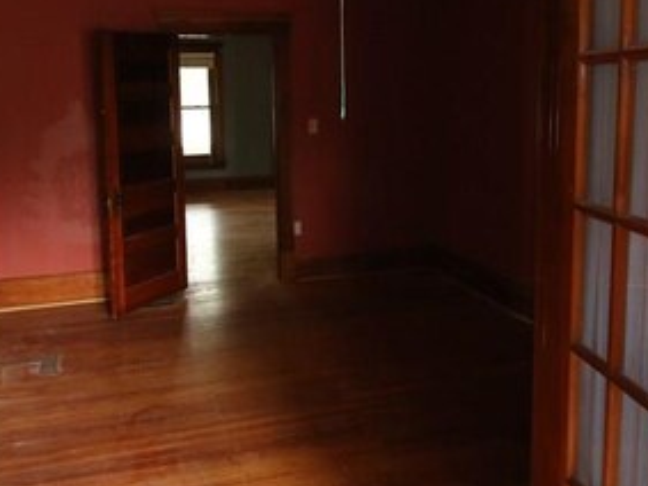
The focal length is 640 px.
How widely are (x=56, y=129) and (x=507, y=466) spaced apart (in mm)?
3509

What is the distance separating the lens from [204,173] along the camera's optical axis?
1006 centimetres

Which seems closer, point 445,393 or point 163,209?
point 445,393

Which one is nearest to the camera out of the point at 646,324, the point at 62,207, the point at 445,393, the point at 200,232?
the point at 646,324

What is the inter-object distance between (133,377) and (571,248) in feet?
8.51

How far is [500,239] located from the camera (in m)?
4.58

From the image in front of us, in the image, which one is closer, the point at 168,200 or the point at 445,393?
the point at 445,393

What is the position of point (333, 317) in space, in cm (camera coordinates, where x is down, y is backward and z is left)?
(49, -448, -4)

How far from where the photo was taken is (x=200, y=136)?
10.1 metres

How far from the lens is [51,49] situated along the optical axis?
4236 millimetres

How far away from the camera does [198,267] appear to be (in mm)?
5751

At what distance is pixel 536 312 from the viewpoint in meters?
1.89

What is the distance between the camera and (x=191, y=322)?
14.3 feet

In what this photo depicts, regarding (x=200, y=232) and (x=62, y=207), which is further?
(x=200, y=232)

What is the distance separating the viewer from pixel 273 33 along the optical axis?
4.81 metres

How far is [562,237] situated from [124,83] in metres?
3.39

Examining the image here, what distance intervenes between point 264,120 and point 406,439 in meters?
7.89

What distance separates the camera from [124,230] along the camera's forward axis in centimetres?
438

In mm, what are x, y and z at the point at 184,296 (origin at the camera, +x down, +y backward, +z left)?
(389, -4876, 1073)

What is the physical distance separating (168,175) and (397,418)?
8.57ft

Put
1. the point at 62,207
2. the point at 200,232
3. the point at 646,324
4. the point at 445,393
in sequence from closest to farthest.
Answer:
the point at 646,324, the point at 445,393, the point at 62,207, the point at 200,232

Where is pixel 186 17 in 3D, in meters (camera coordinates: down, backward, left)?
(-1.66, -4.49, 1.02)

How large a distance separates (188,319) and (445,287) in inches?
77.6
